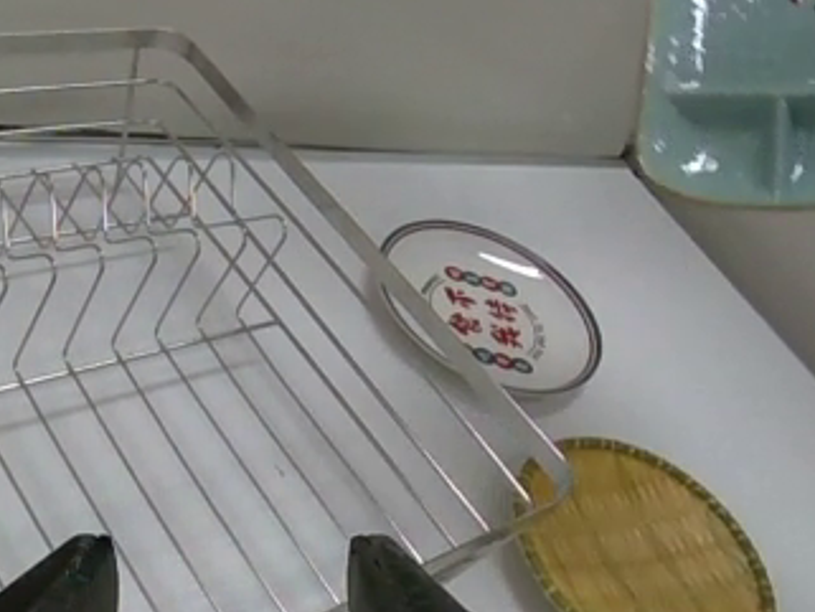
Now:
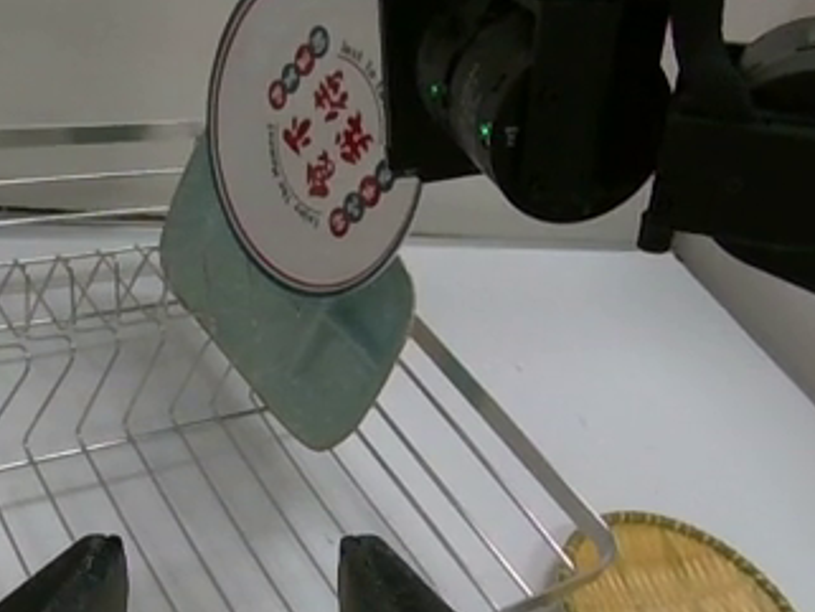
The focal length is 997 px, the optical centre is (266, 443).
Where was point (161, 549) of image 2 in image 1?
[104, 487]
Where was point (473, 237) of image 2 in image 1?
[427, 153]
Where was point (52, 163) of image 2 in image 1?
out of view
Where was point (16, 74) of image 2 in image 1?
out of view
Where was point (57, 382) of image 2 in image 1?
out of view
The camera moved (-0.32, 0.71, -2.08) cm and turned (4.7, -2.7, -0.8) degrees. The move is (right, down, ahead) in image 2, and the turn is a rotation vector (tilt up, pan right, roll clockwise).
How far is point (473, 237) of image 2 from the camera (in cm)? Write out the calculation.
Match in image 1: (427, 153)
Lens distortion: small
Corrected for the turn = (427, 153) rotated by (-4.7, 2.7, 0.8) degrees = (475, 240)
Parallax in y = 240 − 237 = 3 px, too small to triangulate
Depth by eye ≈ 91.5 cm
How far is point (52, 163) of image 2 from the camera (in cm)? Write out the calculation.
Match in image 1: out of view, so can't triangulate
Depth by eye ≈ 72.3 cm
